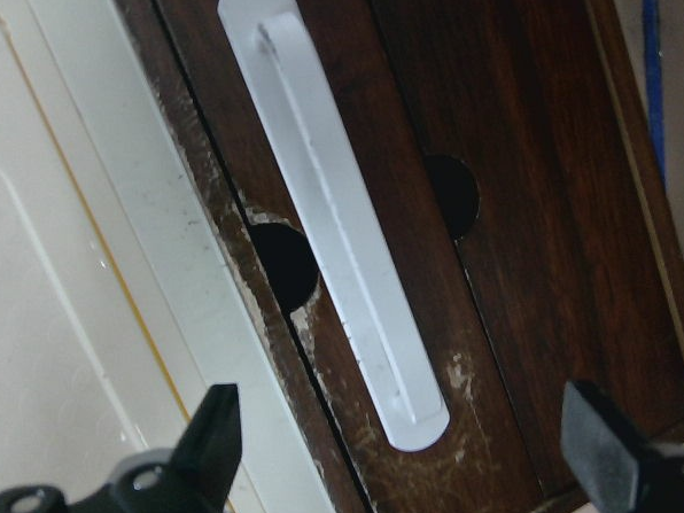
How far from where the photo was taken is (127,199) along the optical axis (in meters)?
0.213

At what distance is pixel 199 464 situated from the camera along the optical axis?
4.06 inches

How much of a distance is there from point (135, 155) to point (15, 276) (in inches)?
2.54

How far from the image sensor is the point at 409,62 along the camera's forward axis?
22.4 cm

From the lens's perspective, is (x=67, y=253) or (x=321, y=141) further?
(x=67, y=253)

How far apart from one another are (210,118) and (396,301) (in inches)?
3.94

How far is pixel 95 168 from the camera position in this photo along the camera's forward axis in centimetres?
20.9

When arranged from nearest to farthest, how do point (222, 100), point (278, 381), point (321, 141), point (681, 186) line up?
point (321, 141) → point (222, 100) → point (278, 381) → point (681, 186)

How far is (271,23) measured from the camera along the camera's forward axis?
0.600 feet

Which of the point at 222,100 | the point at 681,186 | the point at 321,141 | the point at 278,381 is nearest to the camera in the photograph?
the point at 321,141

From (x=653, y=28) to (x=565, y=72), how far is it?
41mm

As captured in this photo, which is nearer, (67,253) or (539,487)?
(67,253)

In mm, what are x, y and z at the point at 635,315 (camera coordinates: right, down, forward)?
(146, 29, 262)

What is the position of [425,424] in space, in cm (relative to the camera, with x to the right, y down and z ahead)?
(3.6, 7.3, 23.3)

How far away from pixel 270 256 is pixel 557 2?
0.169m

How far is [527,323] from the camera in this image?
0.817ft

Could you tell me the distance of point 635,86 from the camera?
0.248 m

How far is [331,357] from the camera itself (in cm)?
22.8

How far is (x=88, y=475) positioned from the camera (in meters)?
0.222

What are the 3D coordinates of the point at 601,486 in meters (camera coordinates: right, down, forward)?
(0.056, 0.050, 0.114)

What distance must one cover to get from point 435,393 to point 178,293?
4.33 inches

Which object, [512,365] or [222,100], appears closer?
[222,100]
